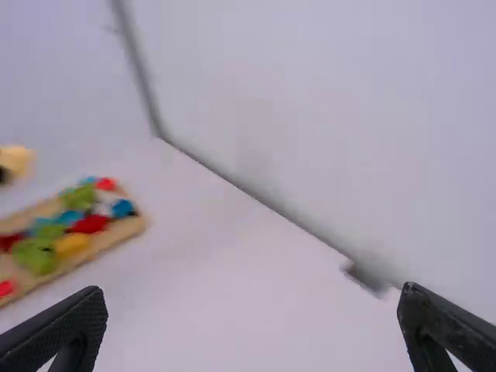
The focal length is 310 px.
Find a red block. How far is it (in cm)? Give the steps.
Pixel: (91, 224)
Opposite edges: (68, 228), (108, 220)
Span in pixels = √((108 − 68)² + (228 − 220)²) = 41 px
Physical span ≈ 7.5 cm
Distance from the camera = focal length × physical span / span in pixels = 310 × 7.5 / 41 = 56.7 cm
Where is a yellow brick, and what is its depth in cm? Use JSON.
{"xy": [74, 243], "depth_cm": 55.0}
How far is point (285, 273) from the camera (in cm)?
46.9
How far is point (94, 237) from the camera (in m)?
0.588
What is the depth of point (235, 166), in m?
0.719
